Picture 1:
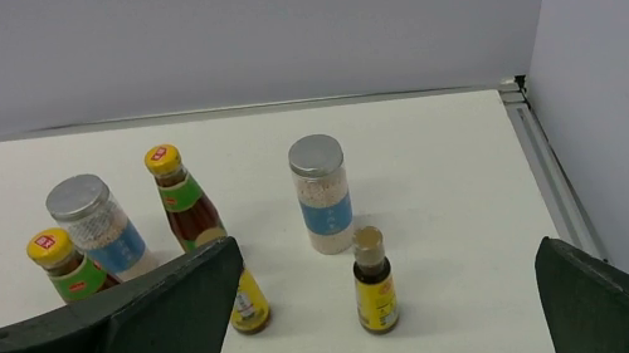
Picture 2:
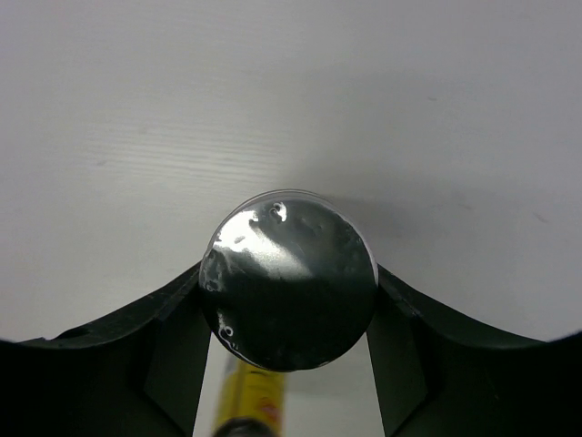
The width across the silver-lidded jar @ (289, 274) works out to 5.3 cm.
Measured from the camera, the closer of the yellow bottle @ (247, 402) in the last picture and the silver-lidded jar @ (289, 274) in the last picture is the silver-lidded jar.
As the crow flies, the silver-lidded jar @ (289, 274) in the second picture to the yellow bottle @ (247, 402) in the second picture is 14.3 cm.
